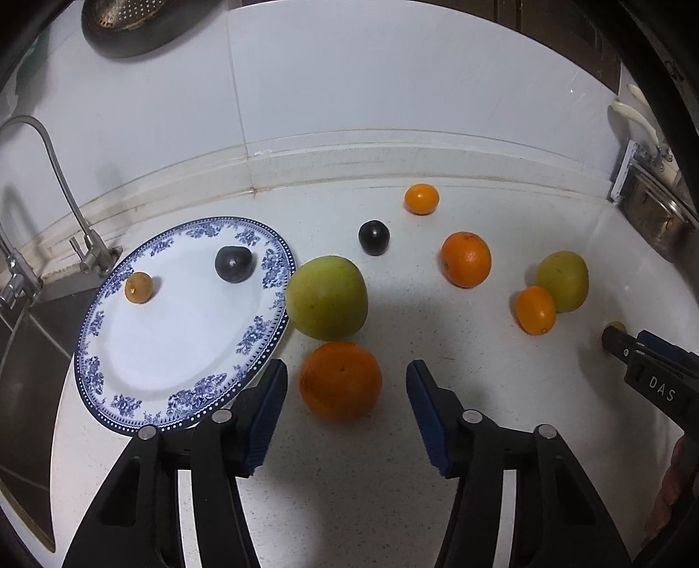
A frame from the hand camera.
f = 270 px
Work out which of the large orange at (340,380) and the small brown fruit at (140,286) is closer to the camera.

The large orange

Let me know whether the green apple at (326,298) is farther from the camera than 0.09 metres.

Yes

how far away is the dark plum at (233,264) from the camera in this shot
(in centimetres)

~18.6 centimetres

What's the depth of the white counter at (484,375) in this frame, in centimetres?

~14.4 centimetres

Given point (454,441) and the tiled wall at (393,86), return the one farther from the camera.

The tiled wall at (393,86)

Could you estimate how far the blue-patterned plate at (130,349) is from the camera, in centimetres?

~15.5 centimetres

